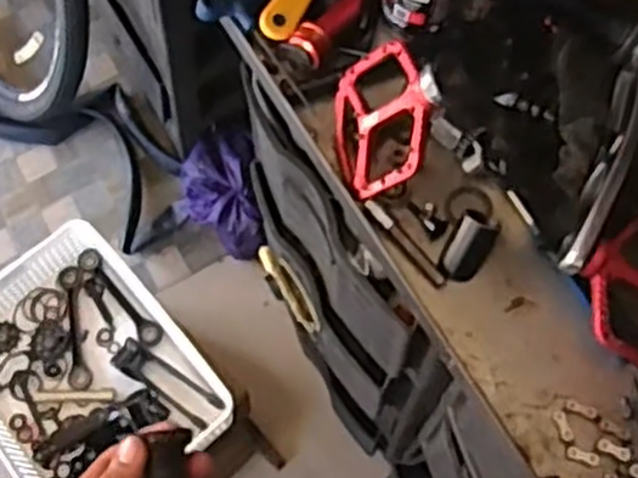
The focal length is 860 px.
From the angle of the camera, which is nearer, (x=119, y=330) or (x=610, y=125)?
(x=610, y=125)

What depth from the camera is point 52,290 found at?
113.6 cm

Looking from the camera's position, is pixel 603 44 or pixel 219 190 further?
pixel 219 190

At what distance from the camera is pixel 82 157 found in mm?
1688

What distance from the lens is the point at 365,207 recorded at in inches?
26.44

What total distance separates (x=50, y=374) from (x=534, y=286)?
681 millimetres

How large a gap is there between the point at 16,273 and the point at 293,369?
570mm

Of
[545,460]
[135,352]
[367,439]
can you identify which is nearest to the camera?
[545,460]

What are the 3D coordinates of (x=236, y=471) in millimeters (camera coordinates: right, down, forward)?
(-138, 383, 1439)

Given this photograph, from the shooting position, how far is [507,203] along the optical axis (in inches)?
27.01

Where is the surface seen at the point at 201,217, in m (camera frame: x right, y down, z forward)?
(-0.210, -0.039, 1.519)

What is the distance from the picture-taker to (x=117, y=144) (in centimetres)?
168.3

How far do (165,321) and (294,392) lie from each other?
1.402 ft

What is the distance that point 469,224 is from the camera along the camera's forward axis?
0.657 m

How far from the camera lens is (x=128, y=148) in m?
1.660

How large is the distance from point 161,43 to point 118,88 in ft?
1.540

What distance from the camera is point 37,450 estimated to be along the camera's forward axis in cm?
105.3

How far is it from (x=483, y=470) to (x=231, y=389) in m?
0.370

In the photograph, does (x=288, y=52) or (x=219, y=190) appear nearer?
(x=288, y=52)

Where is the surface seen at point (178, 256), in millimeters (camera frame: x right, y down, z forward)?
(-264, 32, 1592)

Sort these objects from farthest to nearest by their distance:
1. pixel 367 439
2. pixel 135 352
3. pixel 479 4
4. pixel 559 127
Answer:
pixel 367 439, pixel 135 352, pixel 479 4, pixel 559 127

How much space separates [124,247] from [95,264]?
0.434 meters

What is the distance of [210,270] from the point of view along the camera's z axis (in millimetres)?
1587
